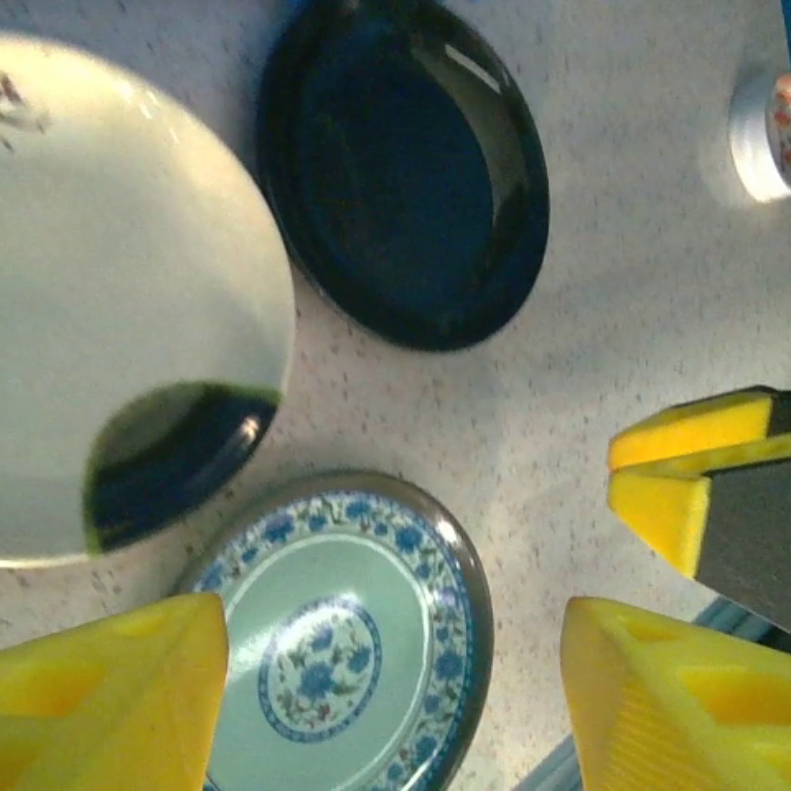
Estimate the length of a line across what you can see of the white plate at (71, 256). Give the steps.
Real span ≈ 15.0 cm
Edge pixels: (75, 50), (75, 559)
Span in the image = 559 − 50 = 509 px
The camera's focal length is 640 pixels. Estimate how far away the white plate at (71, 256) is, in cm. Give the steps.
Distance = focal length × real span / span in the image = 640 × 15.0 / 509 = 18.9 cm
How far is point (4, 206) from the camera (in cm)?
19.1
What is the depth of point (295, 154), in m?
0.24
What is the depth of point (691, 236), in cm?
41.6
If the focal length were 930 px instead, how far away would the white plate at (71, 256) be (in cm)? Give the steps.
Distance = focal length × real span / span in the image = 930 × 15.0 / 509 = 27.4 cm
